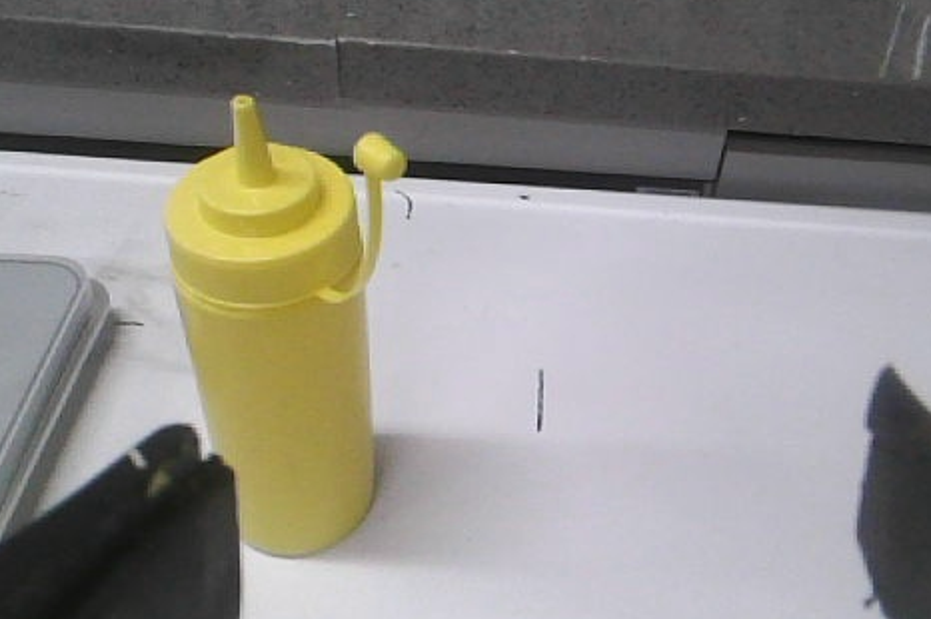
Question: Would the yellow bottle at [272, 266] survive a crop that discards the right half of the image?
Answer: yes

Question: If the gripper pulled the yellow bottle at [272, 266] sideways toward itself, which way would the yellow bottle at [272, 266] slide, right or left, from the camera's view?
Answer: right

